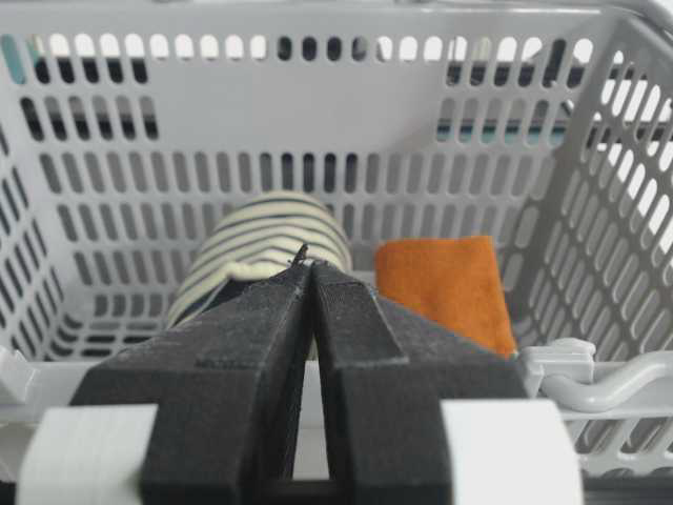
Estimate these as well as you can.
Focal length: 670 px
What distance is the surface at x=156, y=24 from the camera at? Tell me briefly.
=> Approximately 34.1 centimeters.
